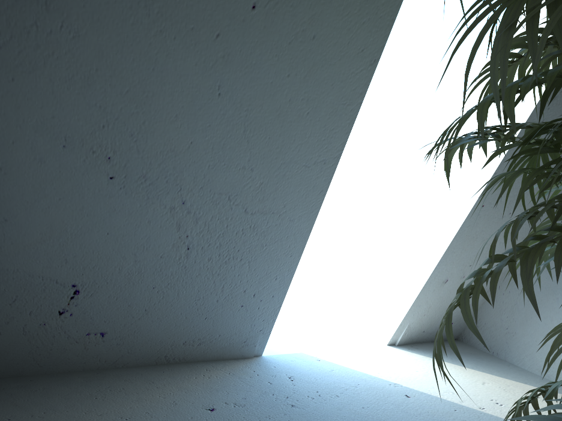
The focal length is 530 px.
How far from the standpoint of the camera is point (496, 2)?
1.59 feet

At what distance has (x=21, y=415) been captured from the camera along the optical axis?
1.73m

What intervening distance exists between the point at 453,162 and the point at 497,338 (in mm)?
940

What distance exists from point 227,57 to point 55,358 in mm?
1356

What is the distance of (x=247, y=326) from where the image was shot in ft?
7.34

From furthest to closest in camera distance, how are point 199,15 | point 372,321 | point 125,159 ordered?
point 372,321
point 125,159
point 199,15

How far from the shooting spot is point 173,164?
5.23ft

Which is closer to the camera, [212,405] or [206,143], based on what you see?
[206,143]

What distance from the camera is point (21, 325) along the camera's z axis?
187cm

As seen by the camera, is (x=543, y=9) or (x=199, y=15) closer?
(x=199, y=15)

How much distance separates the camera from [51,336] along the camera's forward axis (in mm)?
1950

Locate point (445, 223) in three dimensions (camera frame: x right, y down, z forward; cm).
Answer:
(70, 6, 227)

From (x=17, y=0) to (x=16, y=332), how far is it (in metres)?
1.19

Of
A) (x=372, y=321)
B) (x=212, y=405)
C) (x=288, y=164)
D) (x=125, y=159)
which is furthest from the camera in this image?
(x=372, y=321)

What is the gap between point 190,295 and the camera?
201cm

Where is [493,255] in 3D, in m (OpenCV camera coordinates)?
(0.27, 0.06, 0.68)

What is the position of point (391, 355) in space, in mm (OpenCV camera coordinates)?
(522, 686, 2508)

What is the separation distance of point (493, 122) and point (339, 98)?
0.76m

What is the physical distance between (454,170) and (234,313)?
42.8 inches

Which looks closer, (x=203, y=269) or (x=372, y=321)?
(x=203, y=269)

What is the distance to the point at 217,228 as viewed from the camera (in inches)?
71.5

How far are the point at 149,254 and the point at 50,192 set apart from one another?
40 centimetres

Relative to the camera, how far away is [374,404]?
6.35ft
